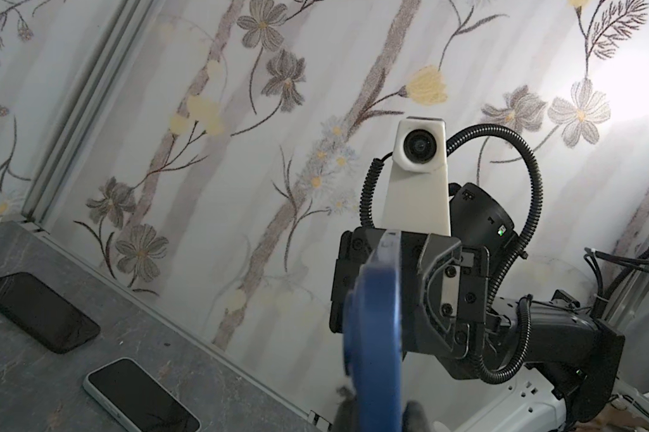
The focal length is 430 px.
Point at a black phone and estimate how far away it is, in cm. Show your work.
Pixel: (20, 295)
Endpoints: (24, 329), (53, 290)
Apparent size = sqrt((53 - 24)**2 + (329 - 290)**2) = 49 px
Actual size ~ 6.7 cm
Distance = focal length * actual size / apparent size = 430 * 6.7 / 49 = 58.8 cm
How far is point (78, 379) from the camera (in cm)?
54.3
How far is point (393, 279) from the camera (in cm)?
8.1
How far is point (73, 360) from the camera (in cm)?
56.4
